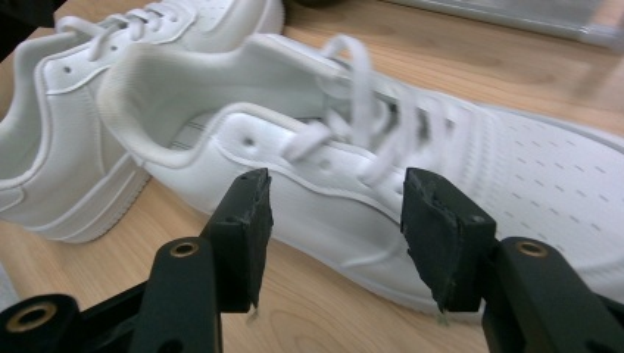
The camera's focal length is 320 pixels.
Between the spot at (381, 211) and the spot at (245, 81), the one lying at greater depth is the spot at (245, 81).
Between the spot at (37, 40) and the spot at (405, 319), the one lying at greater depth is the spot at (37, 40).
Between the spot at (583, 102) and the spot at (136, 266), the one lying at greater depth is the spot at (136, 266).
